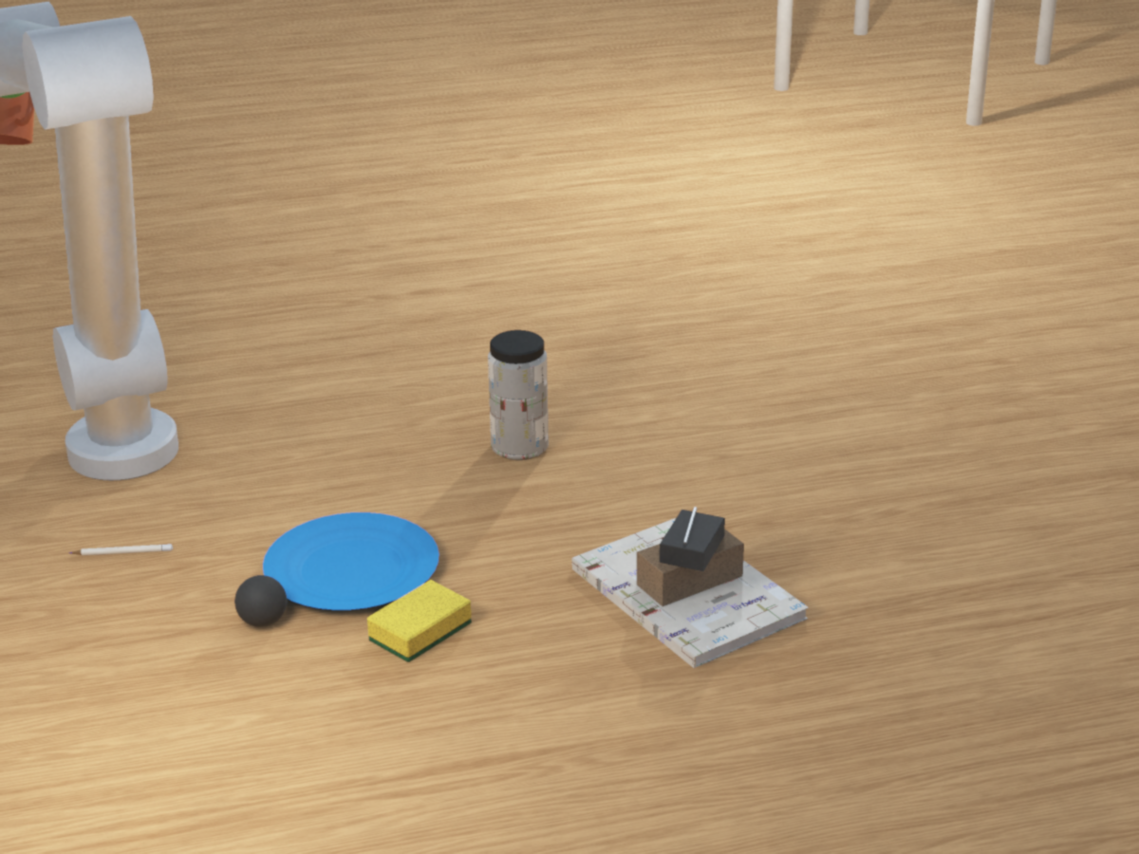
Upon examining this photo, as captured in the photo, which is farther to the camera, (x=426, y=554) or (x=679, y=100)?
(x=679, y=100)

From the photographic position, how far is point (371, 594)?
83.06 inches

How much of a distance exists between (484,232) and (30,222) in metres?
0.736

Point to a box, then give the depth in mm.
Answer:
[687,580], 2072 mm

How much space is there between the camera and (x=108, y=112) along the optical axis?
2036mm

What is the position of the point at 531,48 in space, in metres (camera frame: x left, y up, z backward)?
(0.077, 0.757, -3.783)

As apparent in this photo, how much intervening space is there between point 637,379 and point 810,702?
2.380 feet

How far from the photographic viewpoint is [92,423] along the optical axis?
2.342 m

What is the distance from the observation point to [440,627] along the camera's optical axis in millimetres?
2032

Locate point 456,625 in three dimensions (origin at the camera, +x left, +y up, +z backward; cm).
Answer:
(12.3, -21.6, -205.1)

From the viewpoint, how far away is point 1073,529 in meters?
2.224

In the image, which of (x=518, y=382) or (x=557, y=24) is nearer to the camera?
(x=518, y=382)

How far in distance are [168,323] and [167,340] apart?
0.055m

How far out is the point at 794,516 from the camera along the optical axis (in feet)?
7.400

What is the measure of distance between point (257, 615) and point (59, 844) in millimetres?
357

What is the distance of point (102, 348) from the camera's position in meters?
2.268

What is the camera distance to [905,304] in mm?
2755

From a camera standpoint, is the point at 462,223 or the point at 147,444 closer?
the point at 147,444

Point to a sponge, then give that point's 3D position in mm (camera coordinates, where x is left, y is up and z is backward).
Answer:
[419, 621], at (161, -208, -2024)
